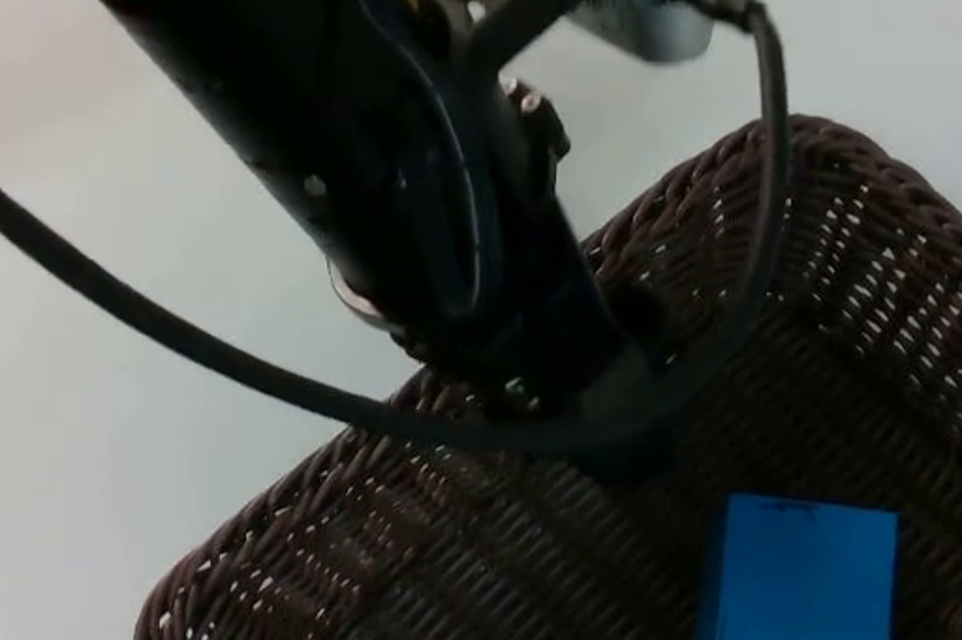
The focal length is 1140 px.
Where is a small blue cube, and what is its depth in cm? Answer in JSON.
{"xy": [797, 573], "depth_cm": 34.2}
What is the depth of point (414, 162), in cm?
24.1
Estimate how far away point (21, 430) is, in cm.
43.8
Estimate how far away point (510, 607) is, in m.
0.400
